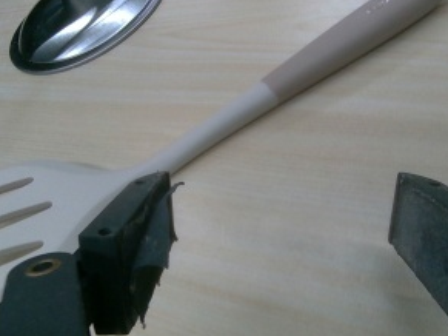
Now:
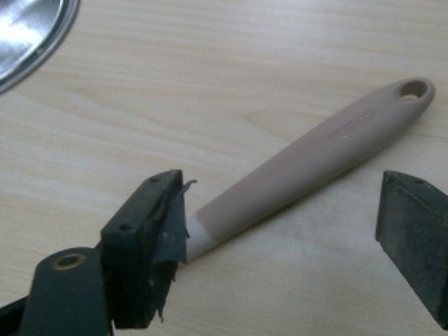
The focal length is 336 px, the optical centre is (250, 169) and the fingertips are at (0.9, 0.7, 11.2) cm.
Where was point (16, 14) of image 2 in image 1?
[120, 2]
